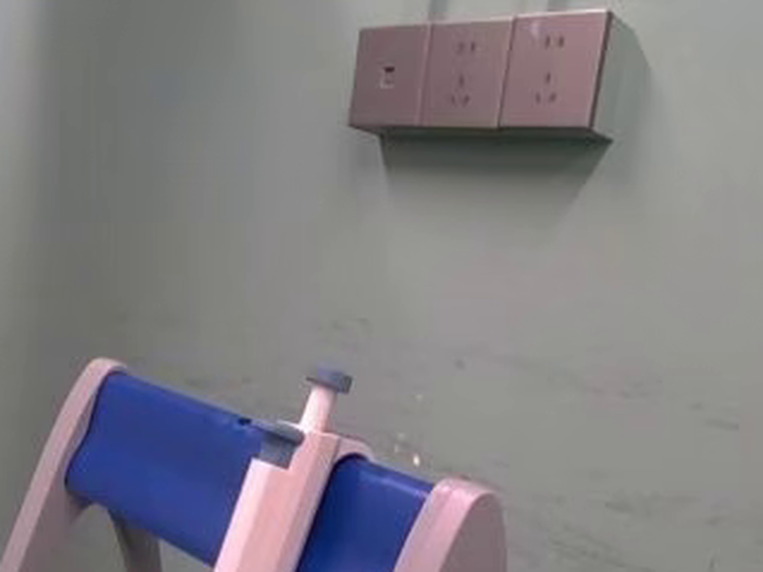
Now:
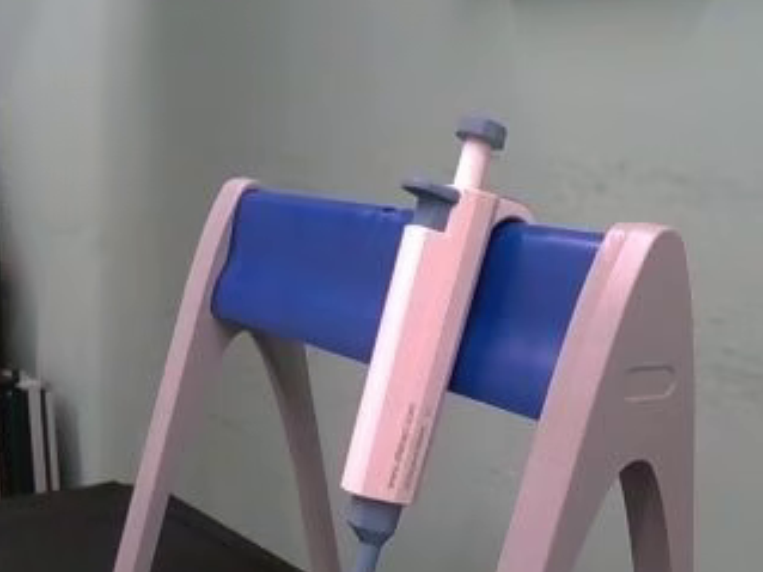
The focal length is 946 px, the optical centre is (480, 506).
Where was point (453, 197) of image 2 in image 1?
[297, 438]
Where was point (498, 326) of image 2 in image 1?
[333, 554]
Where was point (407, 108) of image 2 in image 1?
[284, 265]
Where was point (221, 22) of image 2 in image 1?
[109, 156]
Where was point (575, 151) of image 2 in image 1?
[437, 328]
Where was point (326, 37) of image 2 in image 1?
[211, 187]
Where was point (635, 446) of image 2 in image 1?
out of view
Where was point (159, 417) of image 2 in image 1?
out of view
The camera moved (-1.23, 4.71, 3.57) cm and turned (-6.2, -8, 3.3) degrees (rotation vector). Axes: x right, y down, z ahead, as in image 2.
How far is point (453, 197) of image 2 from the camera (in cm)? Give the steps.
Match in image 1: (297, 438)
Lens distortion: small
Corrected for the turn = (297, 438) rotated by (6.2, 8, -3.3) degrees = (423, 343)
Shift in y = 343 - 197 = 146 px
Pixels from centre = 343 - 506 = -163 px
Depth = (focal length * move down - pixels from centre * move ahead) / shift = (946 * 4.71 - (-163) * 3.57) / 146 = (4455.66 - (-581.91)) / 146 = 5037.57 / 146 = 34.5 cm
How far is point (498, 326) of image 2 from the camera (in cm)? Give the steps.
Match in image 1: (333, 554)
Lens distortion: small
Corrected for the turn = (333, 554) rotated by (6.2, 8, -3.3) degrees = (466, 456)
Shift in y = 456 - 326 = 130 px
Pixels from centre = 456 - 506 = -50 px
Depth = (focal length * move down - pixels from centre * move ahead) / shift = (946 * 4.71 - (-50) * 3.57) / 130 = (4455.66 - (-178.5)) / 130 = 4634.16 / 130 = 35.6 cm
